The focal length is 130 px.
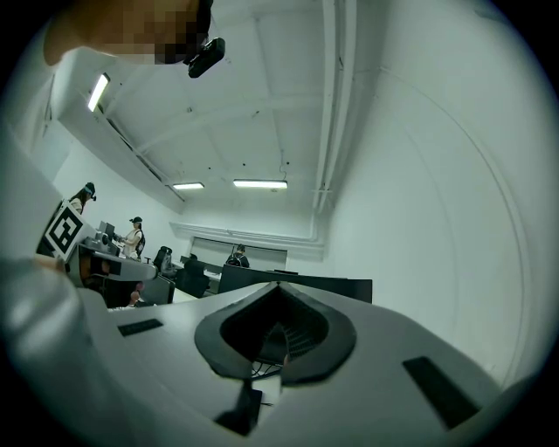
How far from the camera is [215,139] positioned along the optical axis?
2.424 meters

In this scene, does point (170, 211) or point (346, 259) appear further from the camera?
point (170, 211)

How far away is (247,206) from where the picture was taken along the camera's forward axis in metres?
4.228

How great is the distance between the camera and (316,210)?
11.560 feet

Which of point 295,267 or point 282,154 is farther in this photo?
point 295,267

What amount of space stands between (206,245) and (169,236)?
1644 mm

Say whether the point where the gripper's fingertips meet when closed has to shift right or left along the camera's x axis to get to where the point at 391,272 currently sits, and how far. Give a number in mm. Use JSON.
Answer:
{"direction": "right", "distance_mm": 813}

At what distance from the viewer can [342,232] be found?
2.172 m

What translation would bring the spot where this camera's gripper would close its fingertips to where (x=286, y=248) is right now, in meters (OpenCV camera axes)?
(0.206, 0.757, 3.678)

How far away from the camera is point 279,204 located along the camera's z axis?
4053 millimetres

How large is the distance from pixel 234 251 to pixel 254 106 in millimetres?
3871

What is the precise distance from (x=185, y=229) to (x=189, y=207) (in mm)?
982

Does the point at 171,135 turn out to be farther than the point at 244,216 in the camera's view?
No

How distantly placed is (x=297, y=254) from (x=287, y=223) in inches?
37.58

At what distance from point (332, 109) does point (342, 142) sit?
0.838 m

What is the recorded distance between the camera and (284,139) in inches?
90.06

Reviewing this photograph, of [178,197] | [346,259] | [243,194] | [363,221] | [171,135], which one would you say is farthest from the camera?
[178,197]

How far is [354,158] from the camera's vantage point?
1.691 meters

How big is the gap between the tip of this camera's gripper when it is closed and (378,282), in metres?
1.242

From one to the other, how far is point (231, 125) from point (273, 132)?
32.48 inches

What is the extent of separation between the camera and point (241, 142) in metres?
2.474

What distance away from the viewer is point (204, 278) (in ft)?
4.367

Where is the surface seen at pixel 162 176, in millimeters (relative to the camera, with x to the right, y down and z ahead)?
(-4261, -1583, 3702)

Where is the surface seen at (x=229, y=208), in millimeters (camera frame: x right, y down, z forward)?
(-1737, -424, 4340)

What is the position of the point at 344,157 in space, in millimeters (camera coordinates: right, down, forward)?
(1196, -1171, 2177)

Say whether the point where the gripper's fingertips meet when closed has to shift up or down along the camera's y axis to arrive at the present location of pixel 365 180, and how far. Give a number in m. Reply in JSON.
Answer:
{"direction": "up", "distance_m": 0.516}

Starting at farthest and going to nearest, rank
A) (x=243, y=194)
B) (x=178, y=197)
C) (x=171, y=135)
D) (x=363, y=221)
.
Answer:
(x=178, y=197) > (x=243, y=194) > (x=171, y=135) > (x=363, y=221)
